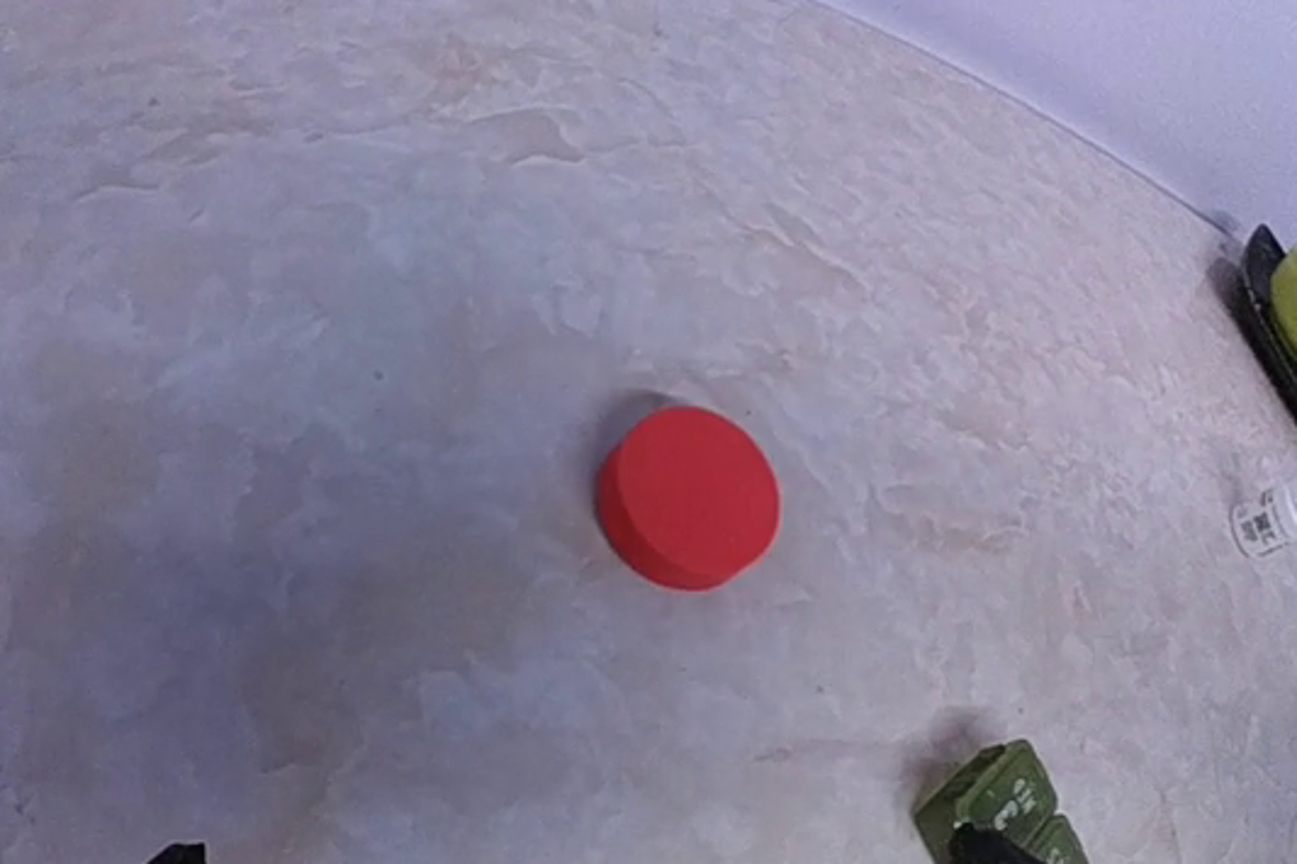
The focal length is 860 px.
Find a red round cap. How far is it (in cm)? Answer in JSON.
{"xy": [685, 487], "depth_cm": 23.7}
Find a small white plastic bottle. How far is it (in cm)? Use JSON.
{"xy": [1295, 507], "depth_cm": 33.9}
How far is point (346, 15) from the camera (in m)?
0.299
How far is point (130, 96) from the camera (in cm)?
25.1
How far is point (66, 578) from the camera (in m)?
0.186
